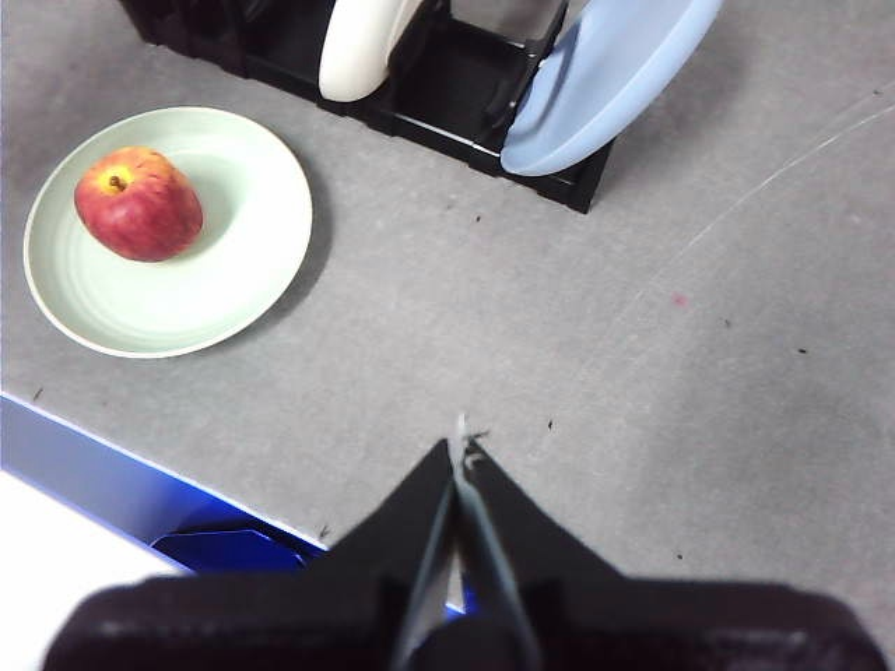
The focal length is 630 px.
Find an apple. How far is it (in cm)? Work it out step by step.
Position in the image: (137, 206)
Edge pixels: (102, 244), (177, 169)
Apparent size = √((177 - 102)² + (244 - 169)²) = 106 px
Actual size ≈ 6.9 cm
Distance = focal length · actual size / apparent size = 630 · 6.9 / 106 = 41.0 cm
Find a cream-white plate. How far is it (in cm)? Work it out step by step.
Position in the image: (113, 304)
Edge pixels: (25, 232), (309, 232)
Apparent size = 309 - 25 = 284 px
Actual size ≈ 19.5 cm
Distance = focal length · actual size / apparent size = 630 · 19.5 / 284 = 43.3 cm
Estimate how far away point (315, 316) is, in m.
0.45
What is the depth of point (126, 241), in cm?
41.3
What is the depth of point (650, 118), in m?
0.51
